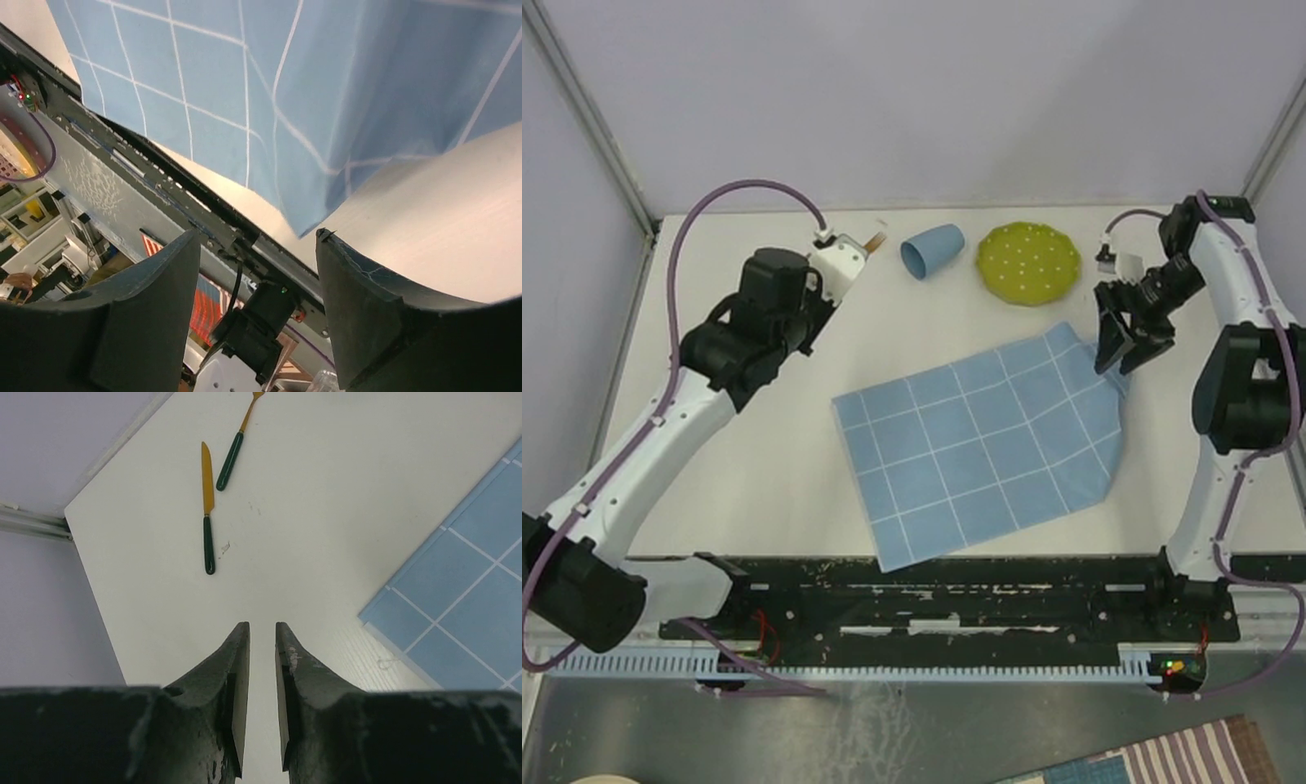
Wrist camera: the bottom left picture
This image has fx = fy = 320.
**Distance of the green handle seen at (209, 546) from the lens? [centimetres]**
44.4

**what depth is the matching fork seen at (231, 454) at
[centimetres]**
43.3

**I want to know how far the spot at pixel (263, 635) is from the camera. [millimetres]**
410

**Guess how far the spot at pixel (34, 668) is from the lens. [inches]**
18.4

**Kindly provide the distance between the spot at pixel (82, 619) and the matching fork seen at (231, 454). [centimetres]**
39.8

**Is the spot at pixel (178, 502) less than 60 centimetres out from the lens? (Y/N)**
Y

